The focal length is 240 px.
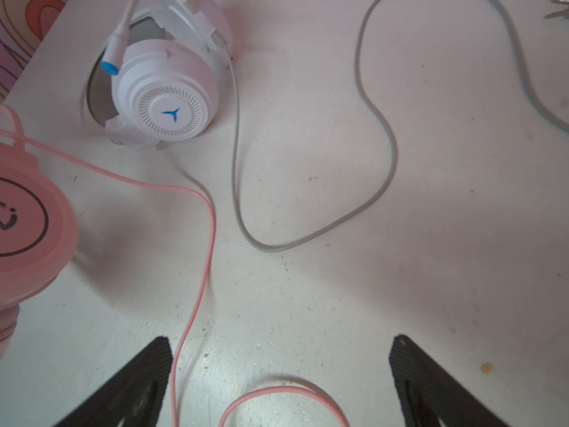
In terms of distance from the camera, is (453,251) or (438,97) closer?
(453,251)

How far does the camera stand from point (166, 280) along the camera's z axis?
251 mm

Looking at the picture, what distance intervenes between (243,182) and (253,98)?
0.100 m

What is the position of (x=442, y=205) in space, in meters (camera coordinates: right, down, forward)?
(0.130, -0.006, 0.199)

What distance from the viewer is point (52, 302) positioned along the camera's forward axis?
0.286 meters

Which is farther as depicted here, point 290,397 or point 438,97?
point 438,97

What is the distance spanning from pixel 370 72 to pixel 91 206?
370 mm

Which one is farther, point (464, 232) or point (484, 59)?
point (484, 59)

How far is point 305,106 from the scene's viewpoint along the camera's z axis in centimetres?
26.0

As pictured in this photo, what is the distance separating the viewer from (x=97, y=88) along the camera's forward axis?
0.309 m

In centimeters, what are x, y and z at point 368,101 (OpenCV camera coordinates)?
(8.3, -10.4, 23.9)

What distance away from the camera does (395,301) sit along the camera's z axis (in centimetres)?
19.0

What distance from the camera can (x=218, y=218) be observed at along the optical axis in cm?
25.3

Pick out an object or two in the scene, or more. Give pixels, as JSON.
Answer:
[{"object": "pink cable", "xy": [214, 229]}]

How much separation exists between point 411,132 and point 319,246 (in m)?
0.129

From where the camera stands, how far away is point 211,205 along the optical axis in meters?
0.260

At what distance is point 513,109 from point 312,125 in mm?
171

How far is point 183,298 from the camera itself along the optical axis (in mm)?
240
